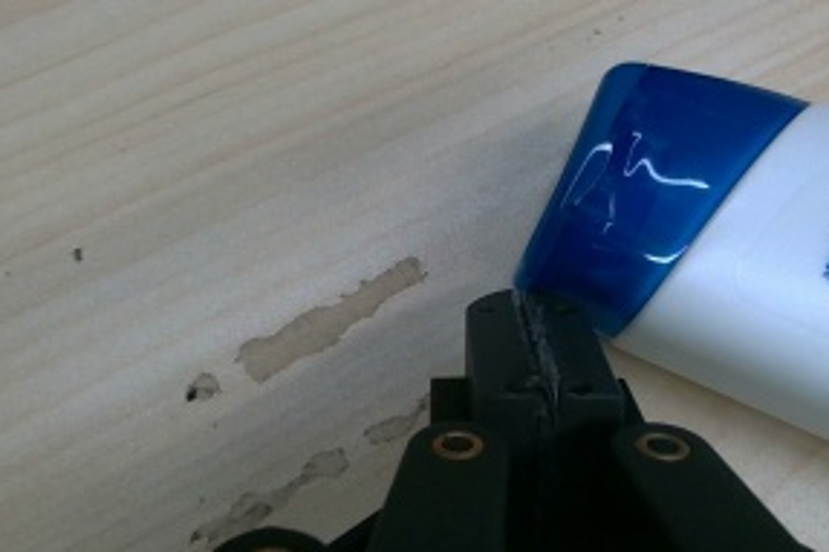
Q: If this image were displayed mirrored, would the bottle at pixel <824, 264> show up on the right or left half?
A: Left.
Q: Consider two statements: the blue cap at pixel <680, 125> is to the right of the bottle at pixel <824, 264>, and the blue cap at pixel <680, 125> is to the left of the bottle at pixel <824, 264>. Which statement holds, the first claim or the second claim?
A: The second claim.
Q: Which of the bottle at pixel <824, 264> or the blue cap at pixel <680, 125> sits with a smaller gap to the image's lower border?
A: The bottle.
